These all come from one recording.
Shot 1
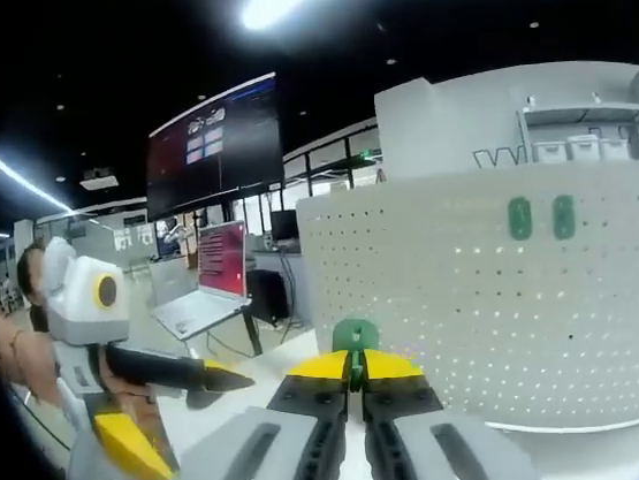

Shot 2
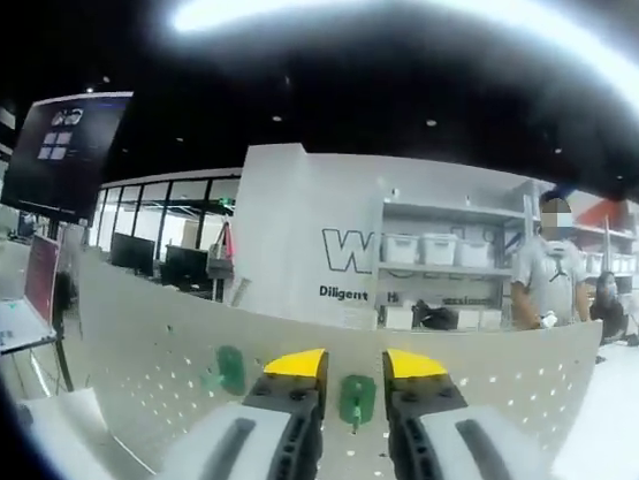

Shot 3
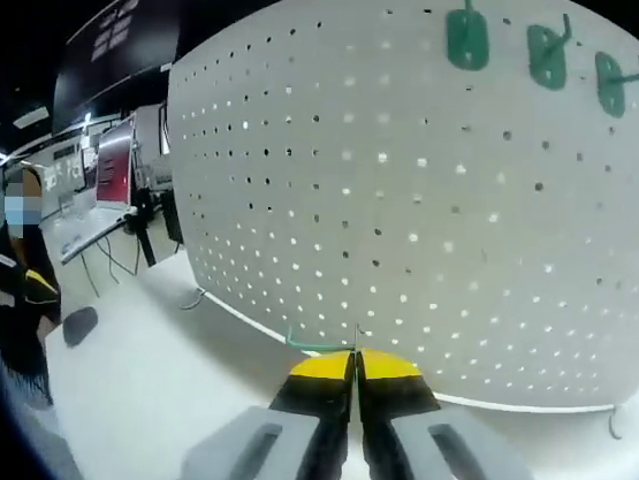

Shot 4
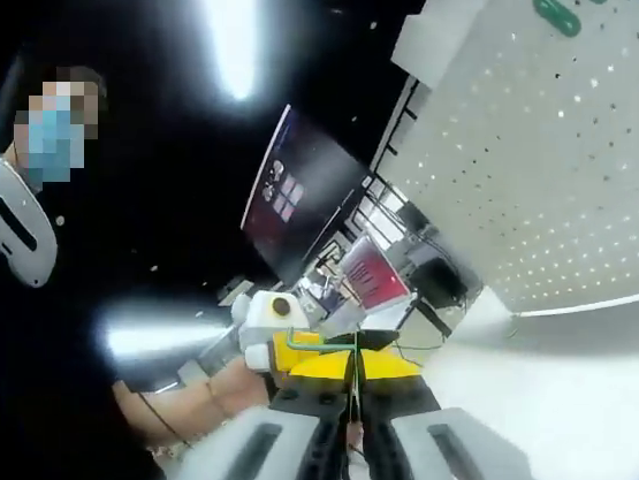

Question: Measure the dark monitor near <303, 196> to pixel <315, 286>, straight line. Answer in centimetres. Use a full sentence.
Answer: The real-world distance between the dark monitor near <303, 196> and pixel <315, 286> is approximately 496.8 cm.

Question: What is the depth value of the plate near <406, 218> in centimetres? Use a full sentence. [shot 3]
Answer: Looking through the camera, the plate near <406, 218> is about 15.4 cm away.

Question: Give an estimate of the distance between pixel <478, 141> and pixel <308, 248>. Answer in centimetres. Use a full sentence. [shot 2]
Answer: Pixel <478, 141> and pixel <308, 248> sit about 230.3 cm from each other.

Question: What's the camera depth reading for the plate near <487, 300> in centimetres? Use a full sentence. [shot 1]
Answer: Looking through the camera, the plate near <487, 300> is about 22.7 cm away.

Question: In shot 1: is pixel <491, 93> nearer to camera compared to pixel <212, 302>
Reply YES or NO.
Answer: NO

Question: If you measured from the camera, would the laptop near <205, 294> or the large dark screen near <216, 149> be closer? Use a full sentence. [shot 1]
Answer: Between the large dark screen near <216, 149> and the laptop near <205, 294>, the nearer to the camera turns out to be the large dark screen.

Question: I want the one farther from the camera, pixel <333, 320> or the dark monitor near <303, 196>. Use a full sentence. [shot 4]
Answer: Of pixel <333, 320> and the dark monitor near <303, 196>, the one farther from the camera is pixel <333, 320>.

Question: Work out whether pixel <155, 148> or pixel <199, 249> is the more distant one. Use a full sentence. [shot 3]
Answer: Measured from the camera, the farther of pixel <155, 148> and pixel <199, 249> is pixel <155, 148>.

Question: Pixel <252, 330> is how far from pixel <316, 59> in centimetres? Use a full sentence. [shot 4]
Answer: Pixel <252, 330> lies at a distance from pixel <316, 59> of about 265.2 cm.

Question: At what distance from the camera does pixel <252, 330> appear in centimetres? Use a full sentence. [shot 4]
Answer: Pixel <252, 330> is at a depth of 23.9 cm.

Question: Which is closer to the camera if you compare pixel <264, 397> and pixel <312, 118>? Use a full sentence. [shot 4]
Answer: Between pixel <264, 397> and pixel <312, 118>, the one that comes first in depth is pixel <264, 397>.

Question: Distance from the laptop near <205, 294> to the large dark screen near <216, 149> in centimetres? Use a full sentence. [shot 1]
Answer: A straight line from the large dark screen near <216, 149> to the laptop near <205, 294> would be 52.2 cm long.

